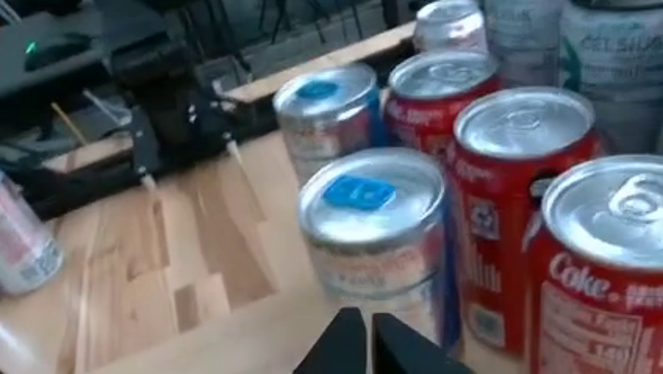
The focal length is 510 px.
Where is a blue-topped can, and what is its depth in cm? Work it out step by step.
Pixel: (326, 102)
Edge pixels: (283, 135), (379, 104)
Size in pixels = sqrt((379 - 283)^2 + (135 - 104)^2) = 101 px
Real size: about 4.9 cm
Depth = focal length * real size / size in pixels = 510 * 4.9 / 101 = 24.7 cm
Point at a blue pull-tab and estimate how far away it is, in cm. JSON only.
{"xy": [363, 194], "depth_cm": 17.5}
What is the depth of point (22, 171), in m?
0.568
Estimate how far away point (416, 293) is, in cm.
17.4
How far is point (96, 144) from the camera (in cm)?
74.1
